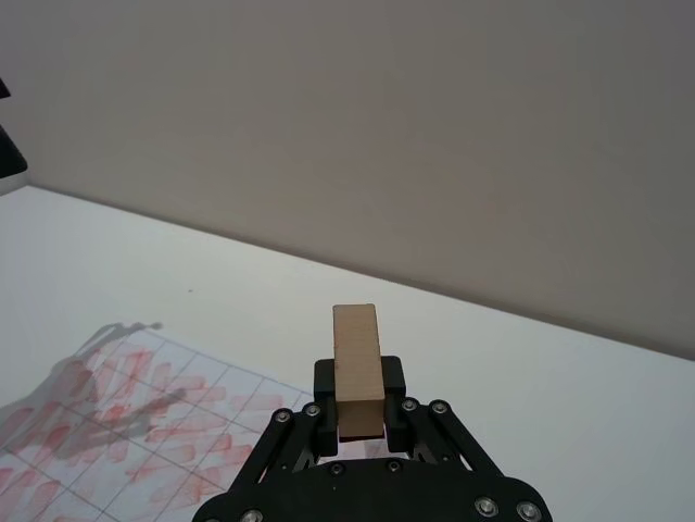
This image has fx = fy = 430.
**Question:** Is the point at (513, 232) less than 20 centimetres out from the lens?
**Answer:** No.

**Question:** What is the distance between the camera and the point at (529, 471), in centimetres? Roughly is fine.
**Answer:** 24 centimetres.

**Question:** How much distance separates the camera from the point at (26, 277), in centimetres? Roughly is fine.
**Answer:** 41 centimetres.

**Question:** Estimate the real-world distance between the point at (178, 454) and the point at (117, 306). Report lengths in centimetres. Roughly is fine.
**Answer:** 17 centimetres.

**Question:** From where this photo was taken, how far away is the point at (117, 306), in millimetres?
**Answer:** 370 millimetres.

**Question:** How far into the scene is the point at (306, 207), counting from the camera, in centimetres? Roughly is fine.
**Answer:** 38 centimetres.

